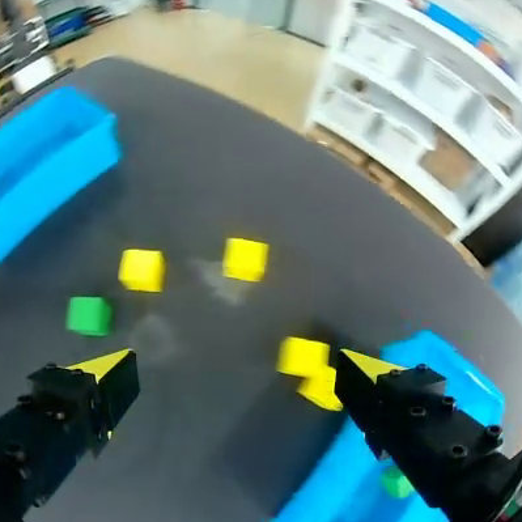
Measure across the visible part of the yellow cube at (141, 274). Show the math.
True span ≈ 3.8 cm
Edges: (140, 291), (143, 250)
Span in the image = √((143 - 140)² + (291 - 250)²) = 41 px
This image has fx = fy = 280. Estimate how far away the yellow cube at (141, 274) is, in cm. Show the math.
Distance from the camera = focal length × true span / span in the image = 280 × 3.8 / 41 = 26.0 cm
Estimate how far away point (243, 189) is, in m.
0.33
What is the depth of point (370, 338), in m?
0.26
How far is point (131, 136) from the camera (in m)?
0.35
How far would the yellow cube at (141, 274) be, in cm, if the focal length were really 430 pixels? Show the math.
Distance from the camera = focal length × true span / span in the image = 430 × 3.8 / 41 = 39.9 cm
